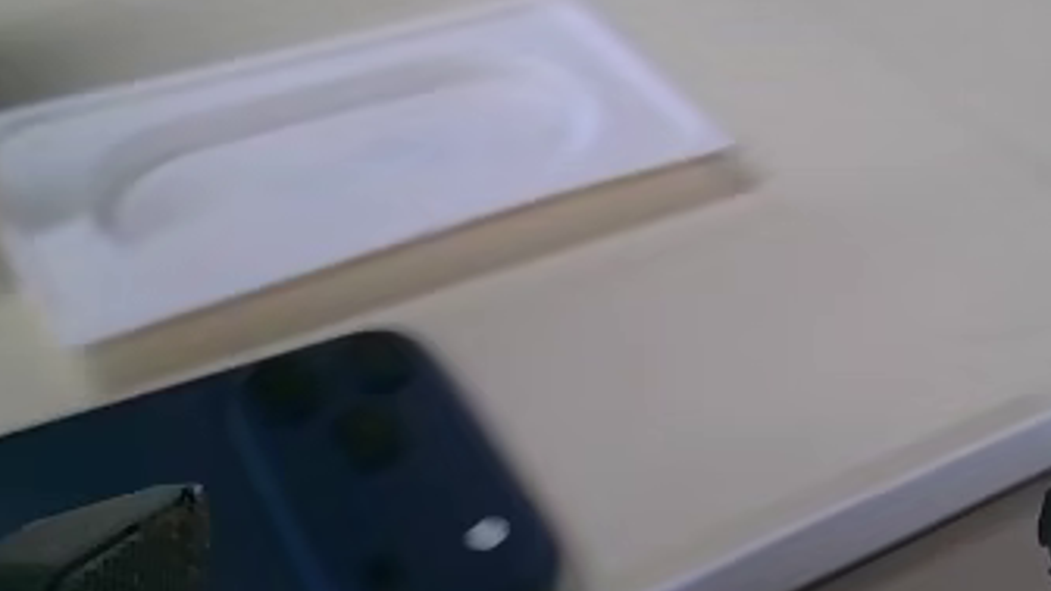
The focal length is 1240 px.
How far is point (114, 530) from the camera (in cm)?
8.5
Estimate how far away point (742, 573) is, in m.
0.210
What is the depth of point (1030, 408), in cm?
24.4
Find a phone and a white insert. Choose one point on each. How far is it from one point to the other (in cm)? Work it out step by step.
Phone: at (380, 539), depth ≈ 21.5 cm
White insert: at (154, 201), depth ≈ 29.0 cm
Difference in the image plane ≈ 9.6 cm
Depth difference = 29.0 - 21.5 = 7.5 cm
Straight-line distance = √(difference in the image plane² + depth difference²) = √(9.6² + 7.5²) = 12.2 cm
